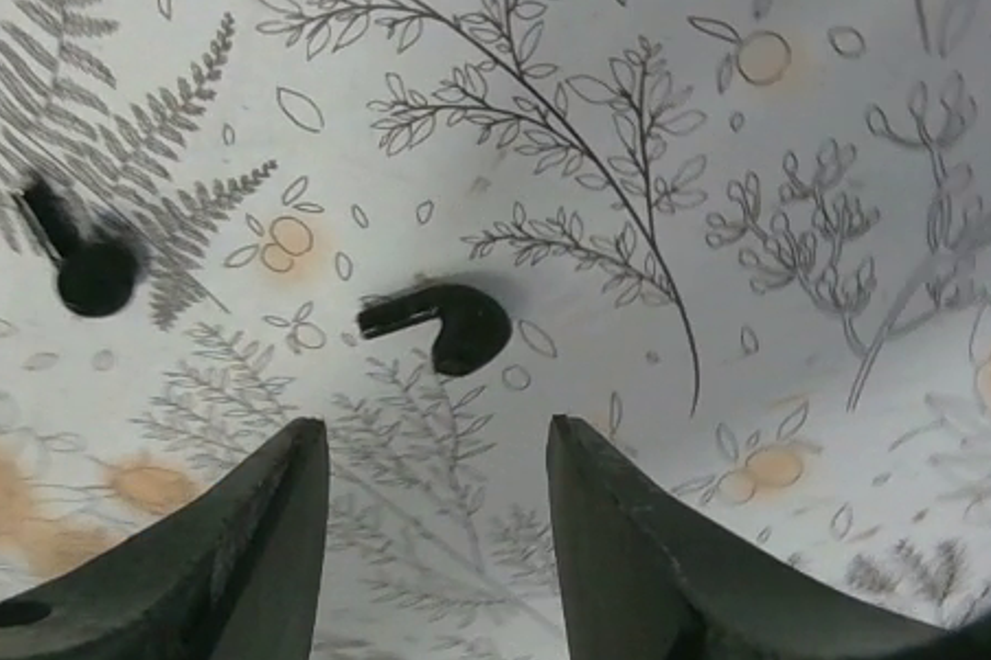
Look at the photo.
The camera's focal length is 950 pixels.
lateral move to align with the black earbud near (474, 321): 0.8 cm right
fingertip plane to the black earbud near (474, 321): 4.2 cm
